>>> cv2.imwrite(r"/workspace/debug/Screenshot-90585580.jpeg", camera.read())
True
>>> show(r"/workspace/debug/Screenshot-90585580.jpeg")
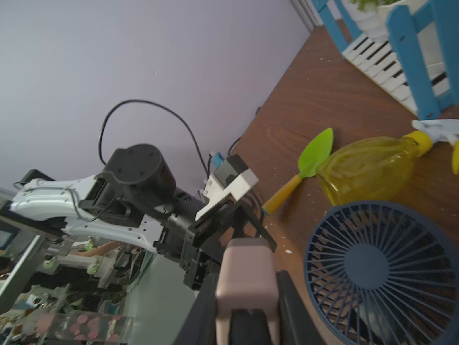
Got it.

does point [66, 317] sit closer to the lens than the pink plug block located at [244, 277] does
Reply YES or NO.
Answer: NO
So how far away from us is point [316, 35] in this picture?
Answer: 24.3 in
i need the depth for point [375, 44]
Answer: 14.8 in
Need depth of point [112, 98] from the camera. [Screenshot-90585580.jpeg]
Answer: 22.5 in
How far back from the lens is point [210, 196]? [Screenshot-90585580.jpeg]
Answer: 9.9 in
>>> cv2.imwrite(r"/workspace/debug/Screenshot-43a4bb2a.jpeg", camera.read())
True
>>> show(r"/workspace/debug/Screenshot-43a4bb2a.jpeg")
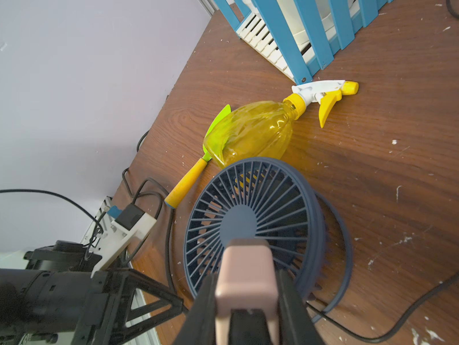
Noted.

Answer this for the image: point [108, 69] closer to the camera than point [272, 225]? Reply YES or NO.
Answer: NO
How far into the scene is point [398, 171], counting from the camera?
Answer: 6.9 in
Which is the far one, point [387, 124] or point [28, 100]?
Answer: point [28, 100]
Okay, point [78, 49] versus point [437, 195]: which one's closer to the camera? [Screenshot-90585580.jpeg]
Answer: point [437, 195]
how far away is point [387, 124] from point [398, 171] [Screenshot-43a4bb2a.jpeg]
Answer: 2.0 in
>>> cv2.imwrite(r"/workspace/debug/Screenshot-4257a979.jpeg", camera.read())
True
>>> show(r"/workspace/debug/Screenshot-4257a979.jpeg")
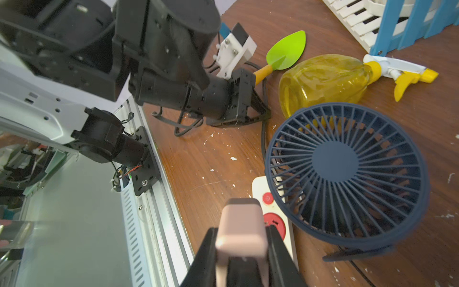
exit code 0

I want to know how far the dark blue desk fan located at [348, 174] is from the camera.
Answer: 5.4 in
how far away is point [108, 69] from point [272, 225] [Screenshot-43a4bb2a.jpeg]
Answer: 24.9 in
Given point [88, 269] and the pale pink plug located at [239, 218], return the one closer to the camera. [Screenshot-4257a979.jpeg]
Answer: the pale pink plug located at [239, 218]
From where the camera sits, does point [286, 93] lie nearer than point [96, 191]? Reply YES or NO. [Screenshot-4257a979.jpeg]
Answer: YES
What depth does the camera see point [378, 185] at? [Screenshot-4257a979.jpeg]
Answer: 5.2 in
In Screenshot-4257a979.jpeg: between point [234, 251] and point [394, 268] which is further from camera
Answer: point [394, 268]
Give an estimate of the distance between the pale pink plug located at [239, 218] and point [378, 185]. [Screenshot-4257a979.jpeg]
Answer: 4.8 in
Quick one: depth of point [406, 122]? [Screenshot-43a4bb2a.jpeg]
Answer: 7.3 in
